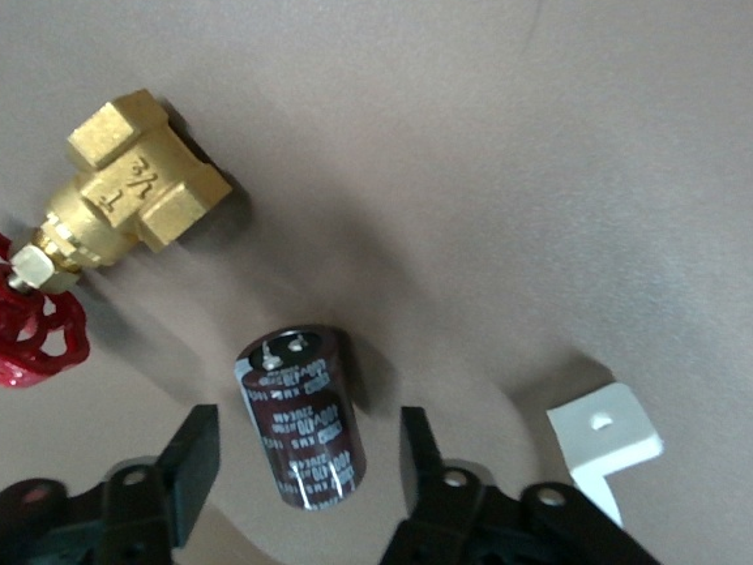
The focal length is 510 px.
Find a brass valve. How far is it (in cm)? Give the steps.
Position in the image: (140, 187)
Opposite edges: (10, 282), (179, 138)
Size in pixels = sqrt((179 - 10)^2 + (282 - 138)^2) = 222 px
Physical size ≈ 5.7 cm
Distance from the camera = focal length * physical size / size in pixels = 510 * 5.7 / 222 = 13.1 cm
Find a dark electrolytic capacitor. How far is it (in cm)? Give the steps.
Position in the image: (290, 376)
Opposite edges: (281, 331), (321, 507)
Size in pixels = sqrt((321 - 281)^2 + (507 - 331)^2) = 180 px
Physical size ≈ 5.1 cm
Distance from the camera = focal length * physical size / size in pixels = 510 * 5.1 / 180 = 14.4 cm
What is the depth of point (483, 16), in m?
0.124
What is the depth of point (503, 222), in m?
0.142
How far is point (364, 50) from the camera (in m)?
0.128
